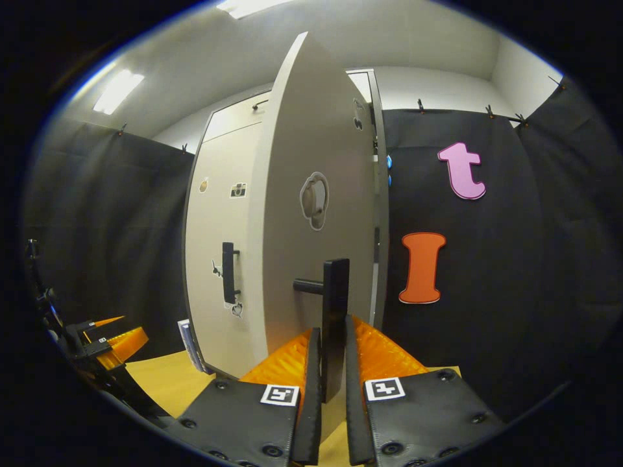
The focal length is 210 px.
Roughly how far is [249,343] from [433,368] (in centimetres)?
83.8

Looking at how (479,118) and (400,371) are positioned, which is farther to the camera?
(479,118)

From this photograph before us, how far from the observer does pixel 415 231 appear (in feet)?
2.46

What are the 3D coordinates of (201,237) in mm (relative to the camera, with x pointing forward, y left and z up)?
(499, 295, -9)

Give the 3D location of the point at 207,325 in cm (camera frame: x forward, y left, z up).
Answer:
(49.2, 30.6, -29.6)

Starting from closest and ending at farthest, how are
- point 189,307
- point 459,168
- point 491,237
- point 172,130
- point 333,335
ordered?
point 333,335 < point 189,307 < point 491,237 < point 459,168 < point 172,130

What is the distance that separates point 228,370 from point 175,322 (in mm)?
867

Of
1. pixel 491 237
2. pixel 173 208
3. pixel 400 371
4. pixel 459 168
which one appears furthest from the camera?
pixel 173 208

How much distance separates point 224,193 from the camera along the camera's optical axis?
0.47 meters

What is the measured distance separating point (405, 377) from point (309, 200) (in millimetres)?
156

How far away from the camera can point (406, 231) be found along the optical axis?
30.14 inches

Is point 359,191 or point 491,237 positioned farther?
point 491,237

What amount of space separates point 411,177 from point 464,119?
0.49m

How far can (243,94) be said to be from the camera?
1.92m

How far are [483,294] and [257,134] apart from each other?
1009 mm

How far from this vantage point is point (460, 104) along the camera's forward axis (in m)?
1.07

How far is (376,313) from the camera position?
0.32 metres

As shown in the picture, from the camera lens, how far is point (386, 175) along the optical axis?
1.090 ft

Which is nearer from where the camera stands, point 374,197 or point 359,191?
point 359,191

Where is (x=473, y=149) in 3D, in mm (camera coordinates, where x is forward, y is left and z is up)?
(626, -694, 428)

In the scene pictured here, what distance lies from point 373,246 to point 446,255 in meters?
0.55

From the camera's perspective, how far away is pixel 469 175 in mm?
640

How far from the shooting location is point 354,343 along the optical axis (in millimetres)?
97
